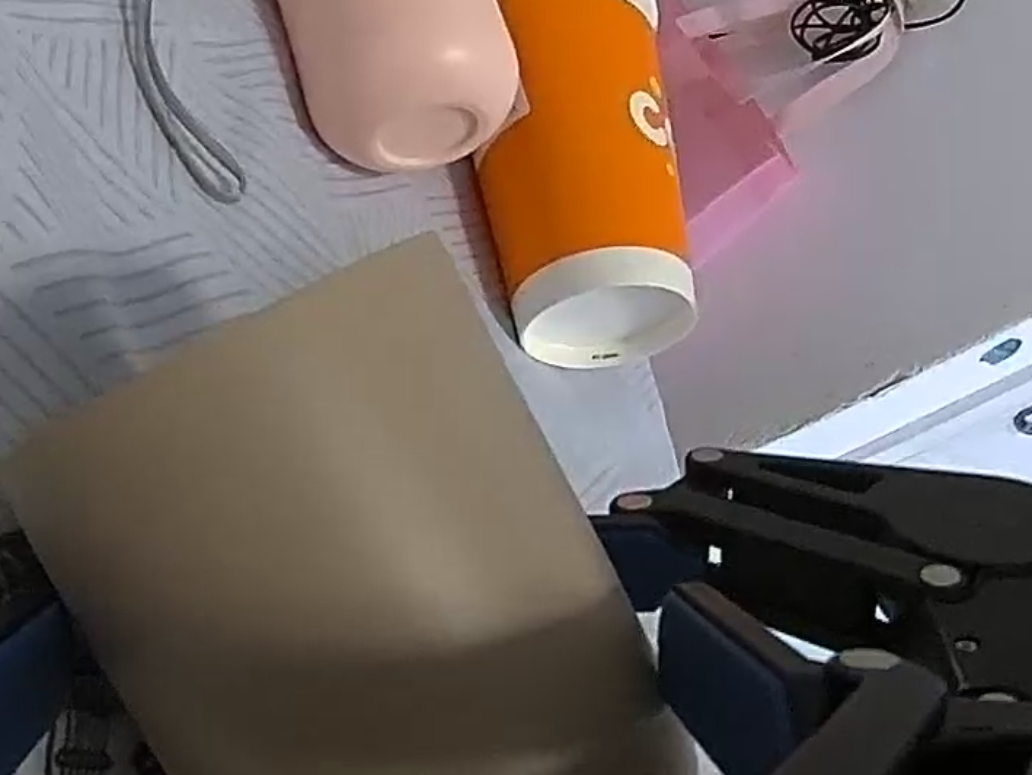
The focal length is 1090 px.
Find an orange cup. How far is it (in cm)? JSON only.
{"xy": [580, 187], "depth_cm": 33.6}
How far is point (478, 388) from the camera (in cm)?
13.6
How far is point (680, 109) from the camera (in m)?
0.927
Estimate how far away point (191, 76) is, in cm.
25.9
